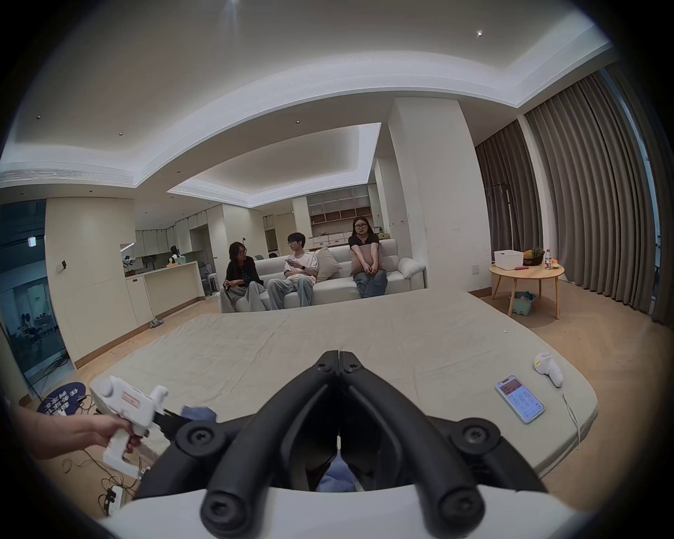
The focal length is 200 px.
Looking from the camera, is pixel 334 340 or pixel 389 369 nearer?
pixel 389 369

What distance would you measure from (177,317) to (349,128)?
4.637 m

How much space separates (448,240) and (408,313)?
132.1 centimetres

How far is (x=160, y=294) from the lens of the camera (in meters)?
2.940

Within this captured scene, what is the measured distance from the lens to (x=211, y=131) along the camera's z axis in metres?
1.685

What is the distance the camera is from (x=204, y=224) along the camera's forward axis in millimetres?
4798

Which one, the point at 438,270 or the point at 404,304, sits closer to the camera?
the point at 404,304

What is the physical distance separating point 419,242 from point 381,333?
5.250 feet

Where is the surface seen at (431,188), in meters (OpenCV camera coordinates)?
(0.947, -0.815, 1.757)

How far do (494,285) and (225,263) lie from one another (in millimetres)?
5735

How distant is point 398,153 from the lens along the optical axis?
209.8 centimetres

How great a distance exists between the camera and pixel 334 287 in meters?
2.186

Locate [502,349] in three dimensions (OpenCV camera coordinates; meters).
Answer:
(0.530, 0.254, 0.459)

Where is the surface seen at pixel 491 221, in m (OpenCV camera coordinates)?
(3.041, -0.957, 3.095)

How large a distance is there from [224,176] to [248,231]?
8.172 feet

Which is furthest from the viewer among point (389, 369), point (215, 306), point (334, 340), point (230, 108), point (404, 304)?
point (215, 306)

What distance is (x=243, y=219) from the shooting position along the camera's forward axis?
5.728 meters

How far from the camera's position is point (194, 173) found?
245.2 centimetres

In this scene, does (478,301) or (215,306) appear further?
(215,306)

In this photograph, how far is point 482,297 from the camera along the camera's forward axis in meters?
1.893

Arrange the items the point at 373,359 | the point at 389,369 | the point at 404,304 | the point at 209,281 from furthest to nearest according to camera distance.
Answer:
the point at 209,281 > the point at 404,304 > the point at 373,359 > the point at 389,369

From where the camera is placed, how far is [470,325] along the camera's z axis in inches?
25.82

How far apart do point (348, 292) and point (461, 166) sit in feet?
6.067
